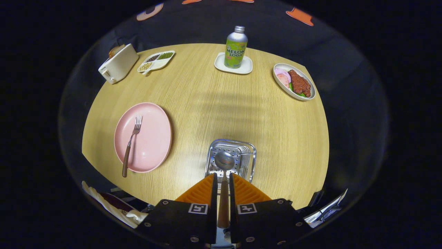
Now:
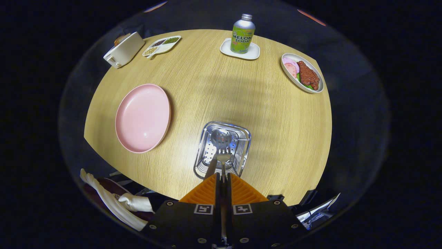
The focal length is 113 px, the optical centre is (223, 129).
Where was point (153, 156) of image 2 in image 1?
[156, 176]
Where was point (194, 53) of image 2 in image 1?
[189, 69]
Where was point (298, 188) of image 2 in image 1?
[305, 192]
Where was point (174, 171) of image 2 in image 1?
[180, 189]
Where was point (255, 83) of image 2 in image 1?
[251, 98]
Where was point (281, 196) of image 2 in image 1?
[289, 201]
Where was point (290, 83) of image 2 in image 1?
[283, 94]
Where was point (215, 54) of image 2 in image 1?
[210, 70]
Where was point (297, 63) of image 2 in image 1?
[288, 72]
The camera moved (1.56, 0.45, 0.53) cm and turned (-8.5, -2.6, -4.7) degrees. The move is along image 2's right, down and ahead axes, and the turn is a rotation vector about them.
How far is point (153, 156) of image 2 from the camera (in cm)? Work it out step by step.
Match in image 1: (156, 176)
Lens distortion: too large to triangulate
Depth by eye ≈ 24.5 cm
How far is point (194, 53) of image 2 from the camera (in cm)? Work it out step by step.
Match in image 1: (189, 69)
Lens distortion: too large to triangulate
Depth by eye ≈ 28.8 cm
